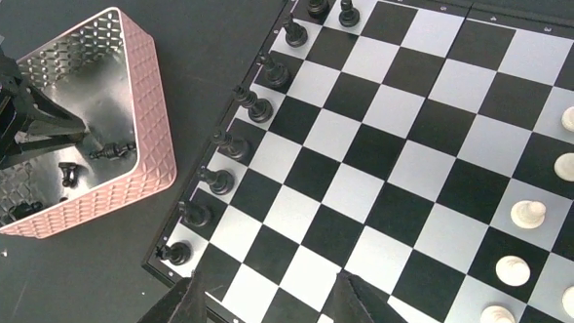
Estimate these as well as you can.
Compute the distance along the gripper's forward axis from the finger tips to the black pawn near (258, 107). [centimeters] Still 20 centimeters.
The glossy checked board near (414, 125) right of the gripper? Yes
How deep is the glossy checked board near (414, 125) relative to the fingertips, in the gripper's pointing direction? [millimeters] 169 millimeters forward.
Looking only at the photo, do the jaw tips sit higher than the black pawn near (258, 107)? No.
